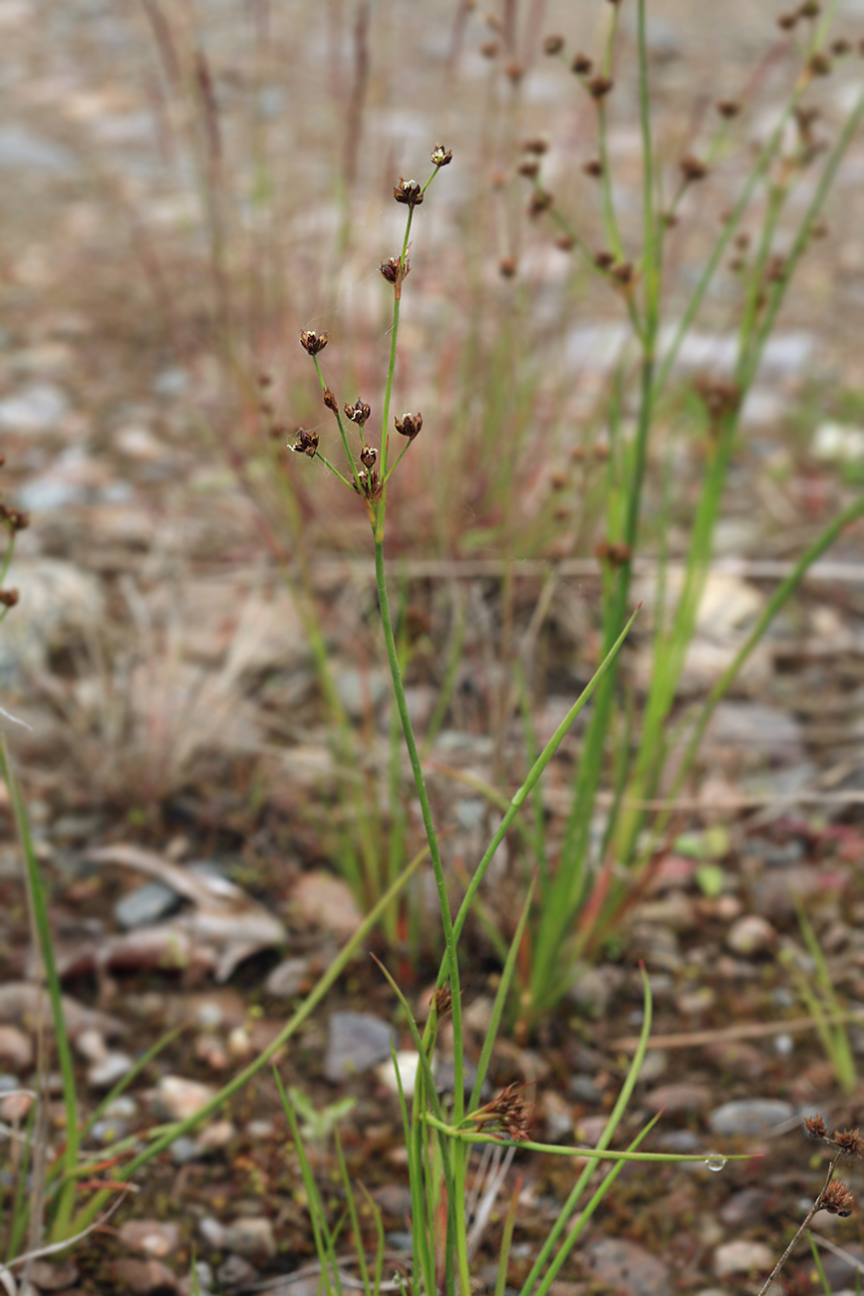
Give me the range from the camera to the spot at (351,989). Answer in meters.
0.536 meters.

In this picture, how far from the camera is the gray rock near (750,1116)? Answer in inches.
19.3 inches.

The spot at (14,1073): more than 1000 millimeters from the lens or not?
No.

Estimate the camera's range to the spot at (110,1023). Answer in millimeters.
523 millimeters.

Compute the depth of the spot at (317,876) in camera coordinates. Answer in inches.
22.9 inches.

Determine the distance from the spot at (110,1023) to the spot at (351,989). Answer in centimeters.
7.3 centimeters.

